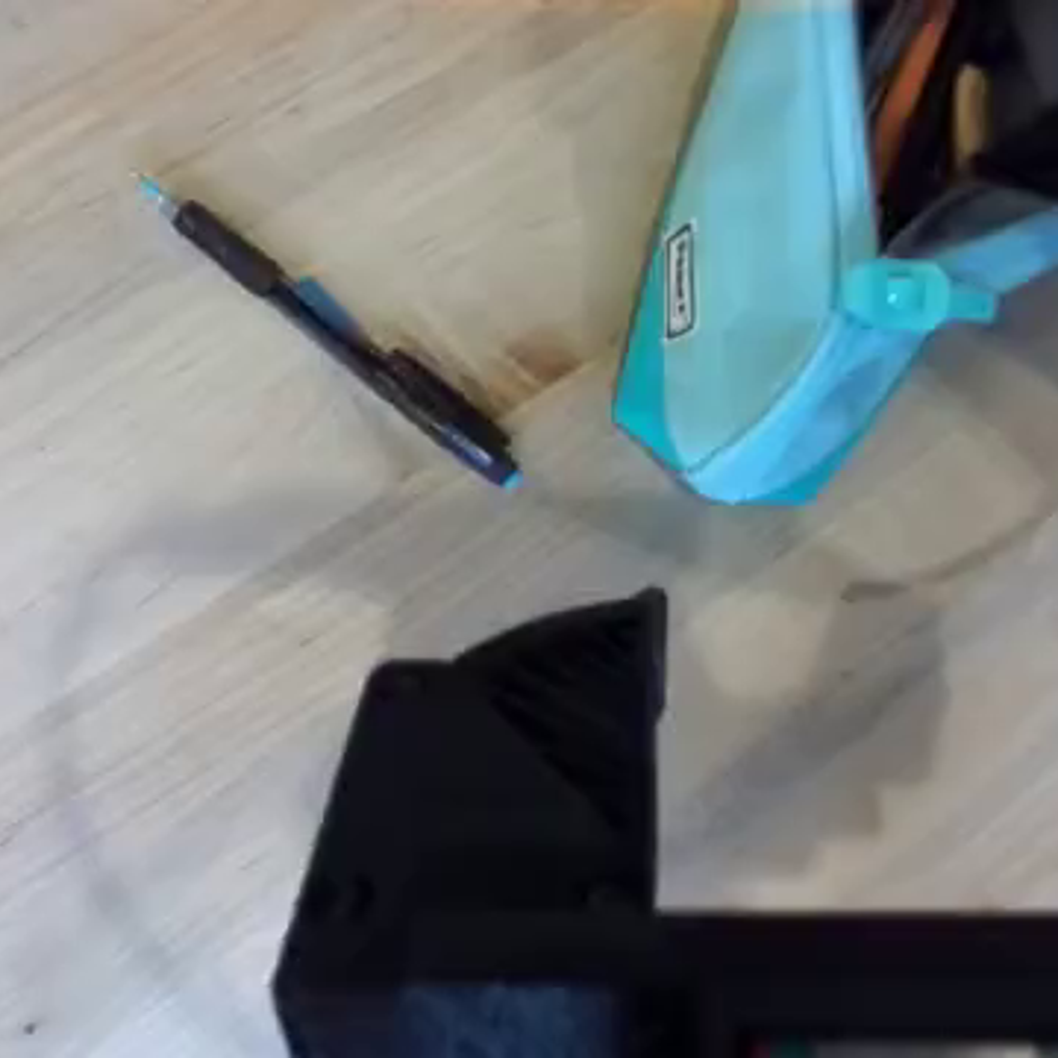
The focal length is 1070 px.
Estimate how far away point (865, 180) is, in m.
0.283
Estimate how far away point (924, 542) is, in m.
0.381
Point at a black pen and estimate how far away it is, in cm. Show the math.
Location: (392, 371)
Endpoints: (149, 178), (518, 473)
Size in pixels = sqrt((518 - 149)^2 + (473 - 178)^2) = 472 px
Real size: about 14.6 cm
Depth = focal length * real size / size in pixels = 1070 * 14.6 / 472 = 33.1 cm
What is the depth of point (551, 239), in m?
0.359
